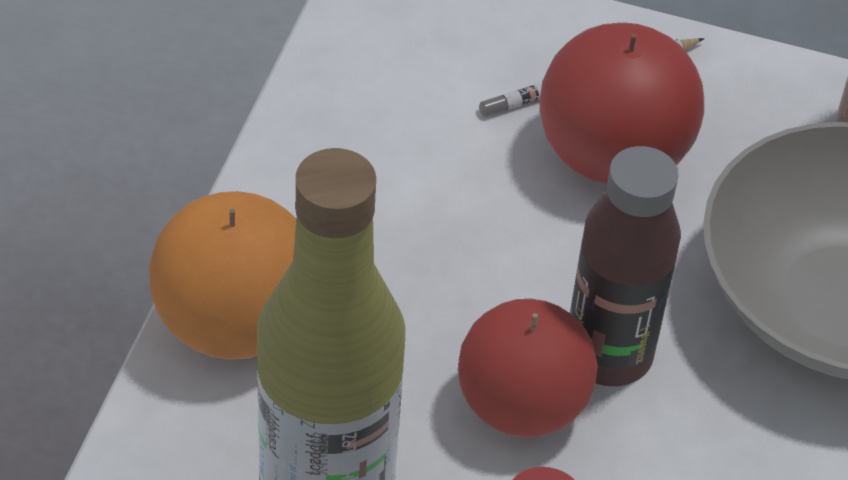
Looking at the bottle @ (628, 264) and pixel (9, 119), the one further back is pixel (9, 119).
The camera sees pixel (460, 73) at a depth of 45.3 inches.
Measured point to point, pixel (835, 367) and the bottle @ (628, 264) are 4.4 inches apart.
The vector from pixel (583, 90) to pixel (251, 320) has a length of 8.2 inches.
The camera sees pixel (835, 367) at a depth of 38.7 inches.
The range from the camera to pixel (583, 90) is 41.5 inches.
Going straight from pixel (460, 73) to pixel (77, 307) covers 32.2 inches.
